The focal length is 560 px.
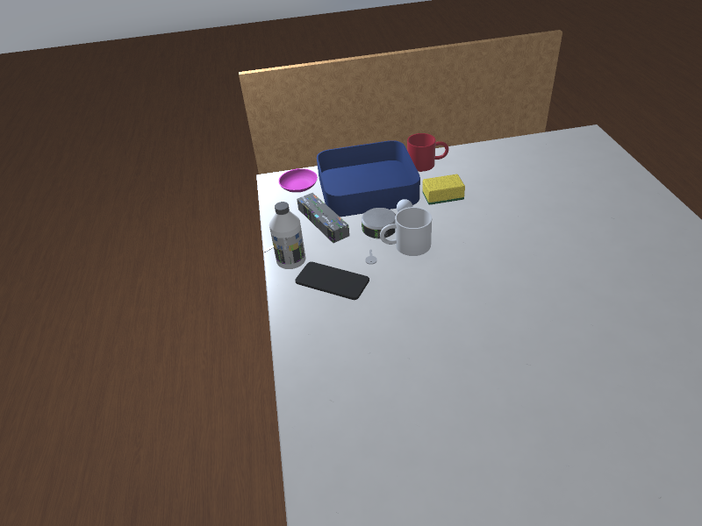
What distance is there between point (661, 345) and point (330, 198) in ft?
2.534

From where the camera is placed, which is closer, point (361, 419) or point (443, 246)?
point (361, 419)

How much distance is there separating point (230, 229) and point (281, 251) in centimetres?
175.8

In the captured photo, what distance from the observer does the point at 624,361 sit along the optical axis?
1012mm

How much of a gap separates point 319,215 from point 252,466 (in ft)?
3.298

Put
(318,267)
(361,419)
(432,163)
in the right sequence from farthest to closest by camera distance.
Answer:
1. (432,163)
2. (318,267)
3. (361,419)

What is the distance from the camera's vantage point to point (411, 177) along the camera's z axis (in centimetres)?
148.9

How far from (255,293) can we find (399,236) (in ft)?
4.624

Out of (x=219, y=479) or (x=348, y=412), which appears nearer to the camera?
(x=348, y=412)

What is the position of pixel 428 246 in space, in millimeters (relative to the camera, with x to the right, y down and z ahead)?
(176, -37, 1272)

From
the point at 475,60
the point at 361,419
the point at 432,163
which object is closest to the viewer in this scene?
the point at 361,419

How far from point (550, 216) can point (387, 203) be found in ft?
1.288

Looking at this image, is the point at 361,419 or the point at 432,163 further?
the point at 432,163

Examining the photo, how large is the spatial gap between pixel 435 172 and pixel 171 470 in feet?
4.344

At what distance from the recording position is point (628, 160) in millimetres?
1505

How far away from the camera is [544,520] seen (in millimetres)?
811

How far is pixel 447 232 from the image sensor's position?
1324 mm

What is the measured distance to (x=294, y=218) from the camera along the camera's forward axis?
120.5cm

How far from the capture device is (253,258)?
107.37 inches

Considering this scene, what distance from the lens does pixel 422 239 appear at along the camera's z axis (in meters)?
1.242

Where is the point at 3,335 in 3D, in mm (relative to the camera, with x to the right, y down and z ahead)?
(-1513, 315, 2443)

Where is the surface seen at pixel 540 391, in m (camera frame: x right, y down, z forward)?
(0.330, 0.223, 0.976)

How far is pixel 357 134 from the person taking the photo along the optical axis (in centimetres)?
189.9
